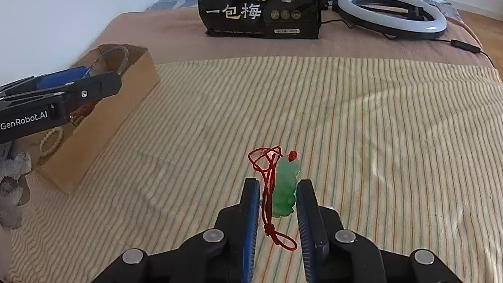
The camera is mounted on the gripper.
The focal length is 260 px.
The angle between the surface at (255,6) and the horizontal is 64°.
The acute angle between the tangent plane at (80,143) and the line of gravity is 10°.
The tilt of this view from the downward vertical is 40°.
